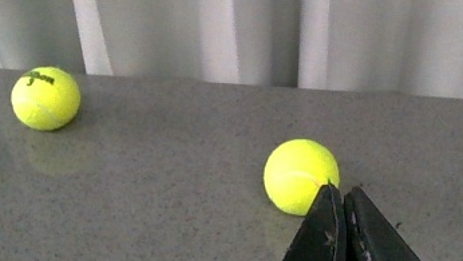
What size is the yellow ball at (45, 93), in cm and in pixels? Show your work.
True span ≈ 6.7 cm
Edges: (45, 67), (45, 130)
Span in pixels = 130 - 67 = 63 px
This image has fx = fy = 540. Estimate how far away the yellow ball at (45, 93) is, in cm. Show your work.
Depth = focal length * true span / span in pixels = 540 * 6.7 / 63 = 57.4 cm
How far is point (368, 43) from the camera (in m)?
0.661
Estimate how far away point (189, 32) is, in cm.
68.2
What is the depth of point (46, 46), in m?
0.711
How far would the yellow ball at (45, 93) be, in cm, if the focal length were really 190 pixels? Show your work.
Depth = focal length * true span / span in pixels = 190 * 6.7 / 63 = 20.2 cm
